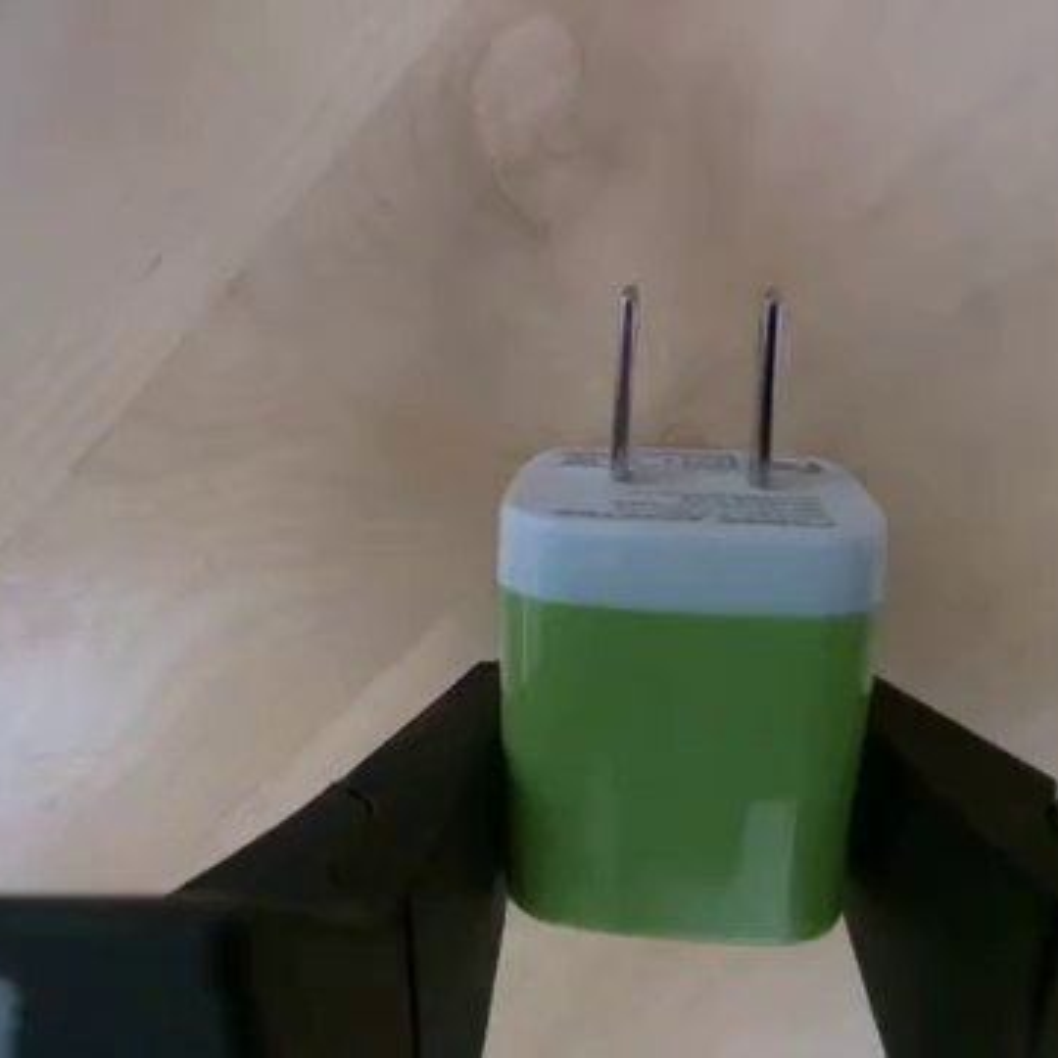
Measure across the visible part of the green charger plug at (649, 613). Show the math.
Physical size ≈ 3.0 cm
Opposite edges: (502, 608), (870, 623)
Apparent size = √((870 - 502)² + (623 - 608)²) = 368 px
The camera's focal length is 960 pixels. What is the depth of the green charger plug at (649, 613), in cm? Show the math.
Distance = focal length · physical size / apparent size = 960 · 3.0 / 368 = 7.8 cm
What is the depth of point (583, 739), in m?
0.081
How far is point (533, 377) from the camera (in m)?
0.109
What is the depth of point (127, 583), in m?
0.124
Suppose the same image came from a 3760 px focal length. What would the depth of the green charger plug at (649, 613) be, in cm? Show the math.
Distance = focal length · physical size / apparent size = 3760 · 3.0 / 368 = 30.7 cm
